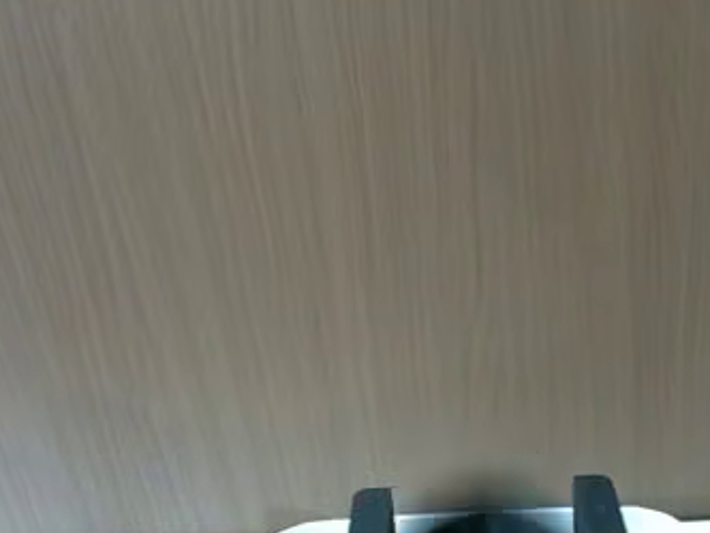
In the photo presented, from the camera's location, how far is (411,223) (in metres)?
0.44

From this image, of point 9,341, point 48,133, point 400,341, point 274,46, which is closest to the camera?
point 274,46

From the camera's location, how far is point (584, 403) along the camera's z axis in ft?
1.55

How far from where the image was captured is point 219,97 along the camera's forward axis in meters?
0.42

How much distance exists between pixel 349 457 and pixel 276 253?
0.14 meters

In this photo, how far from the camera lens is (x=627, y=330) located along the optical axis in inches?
17.66

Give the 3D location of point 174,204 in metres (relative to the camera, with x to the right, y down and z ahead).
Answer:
(-0.092, -0.032, 0.450)

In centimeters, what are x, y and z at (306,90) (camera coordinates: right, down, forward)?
(-2.2, -8.5, 41.3)

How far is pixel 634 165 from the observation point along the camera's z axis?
1.333ft

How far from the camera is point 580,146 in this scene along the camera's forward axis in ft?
1.33

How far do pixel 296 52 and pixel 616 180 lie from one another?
0.556ft

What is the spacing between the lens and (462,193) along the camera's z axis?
0.43 meters

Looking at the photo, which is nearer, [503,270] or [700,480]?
[503,270]

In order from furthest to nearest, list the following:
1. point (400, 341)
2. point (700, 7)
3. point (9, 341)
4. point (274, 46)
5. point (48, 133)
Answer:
1. point (9, 341)
2. point (400, 341)
3. point (48, 133)
4. point (274, 46)
5. point (700, 7)

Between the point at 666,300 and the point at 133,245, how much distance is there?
286mm

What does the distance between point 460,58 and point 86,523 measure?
37.8cm

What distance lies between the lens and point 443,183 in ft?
1.39

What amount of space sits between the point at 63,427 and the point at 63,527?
8.1 centimetres

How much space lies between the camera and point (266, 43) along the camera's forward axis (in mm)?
406

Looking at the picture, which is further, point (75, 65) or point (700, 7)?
point (75, 65)

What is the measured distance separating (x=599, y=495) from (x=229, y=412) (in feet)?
1.25

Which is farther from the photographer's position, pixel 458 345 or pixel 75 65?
pixel 458 345

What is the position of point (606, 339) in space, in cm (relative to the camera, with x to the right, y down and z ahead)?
(13.9, 4.0, 45.3)
